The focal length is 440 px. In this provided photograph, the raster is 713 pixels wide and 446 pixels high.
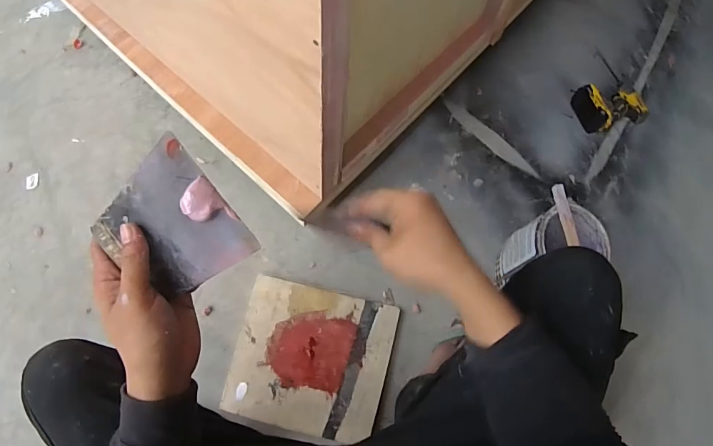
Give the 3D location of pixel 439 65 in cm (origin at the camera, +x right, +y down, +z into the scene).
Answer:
(18.1, -32.9, 87.9)

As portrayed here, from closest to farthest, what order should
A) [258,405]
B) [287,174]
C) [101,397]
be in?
[101,397], [258,405], [287,174]

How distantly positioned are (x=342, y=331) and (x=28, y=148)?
0.92 m

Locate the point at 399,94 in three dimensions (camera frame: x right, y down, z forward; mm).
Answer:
(85, -244, 817)

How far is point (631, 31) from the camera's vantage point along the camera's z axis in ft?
3.91

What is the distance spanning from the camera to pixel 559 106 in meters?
1.06

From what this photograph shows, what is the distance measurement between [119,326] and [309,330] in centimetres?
55.2

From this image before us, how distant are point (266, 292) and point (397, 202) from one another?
0.50 meters

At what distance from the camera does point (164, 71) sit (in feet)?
2.88

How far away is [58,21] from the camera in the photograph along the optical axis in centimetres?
104.7

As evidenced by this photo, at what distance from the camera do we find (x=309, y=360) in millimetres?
793

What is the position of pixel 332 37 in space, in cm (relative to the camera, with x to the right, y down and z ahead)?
(-2.4, -19.9, 44.5)

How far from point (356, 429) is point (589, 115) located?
2.997 feet

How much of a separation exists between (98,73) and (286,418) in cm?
98.3

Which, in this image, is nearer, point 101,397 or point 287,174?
point 101,397

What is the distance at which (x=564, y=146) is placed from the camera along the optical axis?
1.02 m

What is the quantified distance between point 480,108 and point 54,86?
1.16 metres

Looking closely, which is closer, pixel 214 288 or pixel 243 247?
pixel 243 247

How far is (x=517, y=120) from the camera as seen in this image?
103.6cm

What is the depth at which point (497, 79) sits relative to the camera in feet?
3.52

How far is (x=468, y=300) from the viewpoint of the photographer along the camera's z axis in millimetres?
371

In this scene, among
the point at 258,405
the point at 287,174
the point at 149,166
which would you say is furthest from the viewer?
the point at 287,174

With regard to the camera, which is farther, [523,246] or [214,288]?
[214,288]
